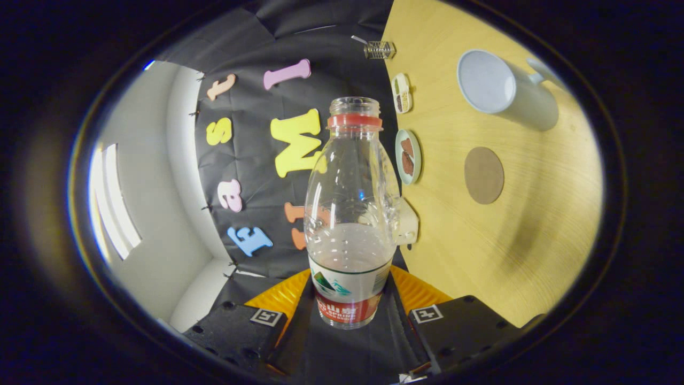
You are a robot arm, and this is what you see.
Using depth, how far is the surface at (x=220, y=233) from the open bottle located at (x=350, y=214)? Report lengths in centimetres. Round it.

148 centimetres

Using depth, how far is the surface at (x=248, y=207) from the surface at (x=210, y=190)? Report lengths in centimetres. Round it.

40 centimetres

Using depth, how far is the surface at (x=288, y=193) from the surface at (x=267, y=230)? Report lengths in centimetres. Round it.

34 centimetres

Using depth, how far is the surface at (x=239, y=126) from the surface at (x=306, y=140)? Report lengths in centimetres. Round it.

46 centimetres

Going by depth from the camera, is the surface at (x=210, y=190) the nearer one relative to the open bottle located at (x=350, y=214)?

No

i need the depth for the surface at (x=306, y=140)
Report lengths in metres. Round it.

0.76 metres

